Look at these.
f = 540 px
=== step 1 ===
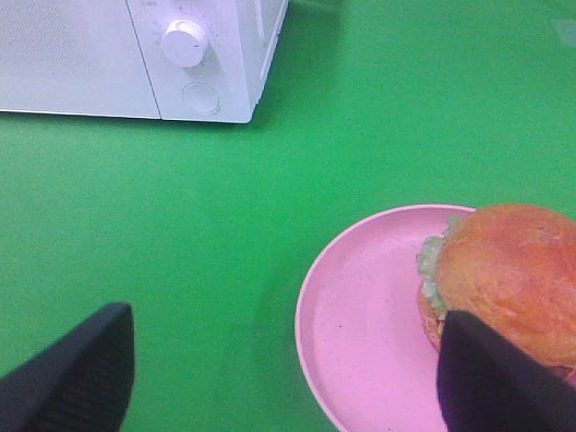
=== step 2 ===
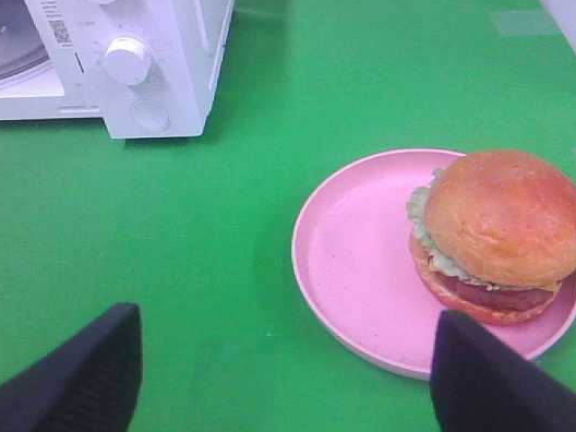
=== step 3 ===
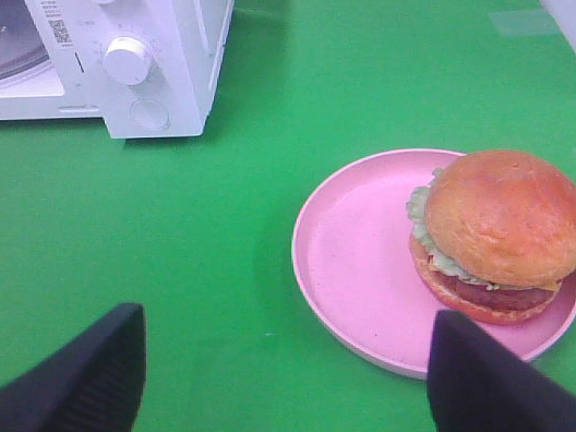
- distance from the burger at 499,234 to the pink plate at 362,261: 12.2 cm
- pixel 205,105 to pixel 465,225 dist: 29.6 cm
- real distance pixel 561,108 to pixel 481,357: 52.2 cm
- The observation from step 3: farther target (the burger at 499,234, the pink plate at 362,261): the pink plate
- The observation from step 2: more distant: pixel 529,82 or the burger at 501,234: pixel 529,82
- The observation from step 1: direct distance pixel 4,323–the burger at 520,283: 36.0 cm
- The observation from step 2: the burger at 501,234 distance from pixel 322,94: 30.4 cm
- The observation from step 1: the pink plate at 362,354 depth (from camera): 37.7 cm
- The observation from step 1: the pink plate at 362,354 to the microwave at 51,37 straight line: 37.4 cm
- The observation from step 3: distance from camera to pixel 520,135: 52.2 cm
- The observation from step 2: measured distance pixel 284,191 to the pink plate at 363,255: 10.2 cm
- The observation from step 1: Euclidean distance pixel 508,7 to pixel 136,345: 58.0 cm
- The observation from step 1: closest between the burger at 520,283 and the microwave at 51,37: the burger
